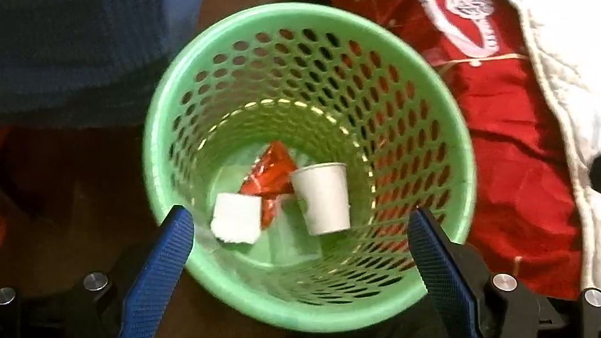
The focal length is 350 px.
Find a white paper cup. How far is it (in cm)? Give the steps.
Location: (322, 199)
Edge pixels: (316, 164), (327, 234)
Apparent size = √((327 − 316)² + (234 − 164)²) = 71 px
True size ≈ 8.9 cm
Distance = focal length × true size ÷ apparent size = 350 × 8.9 ÷ 71 = 43.9 cm
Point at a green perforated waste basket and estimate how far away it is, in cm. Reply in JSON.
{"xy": [433, 117], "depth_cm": 31.6}
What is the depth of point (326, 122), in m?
0.45
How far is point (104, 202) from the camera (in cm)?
60.8
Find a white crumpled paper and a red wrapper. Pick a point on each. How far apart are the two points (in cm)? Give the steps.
White crumpled paper: at (236, 218), depth ≈ 41.0 cm
Red wrapper: at (269, 177), depth ≈ 44.9 cm
Gap across the image ≈ 6.0 cm
Depth gap = 44.9 − 41.0 = 3.9 cm
Straight-line distance = √(gap across the image² + depth gap²) = √(6.0² + 3.9²) = 7.2 cm
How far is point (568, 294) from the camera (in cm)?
19.8
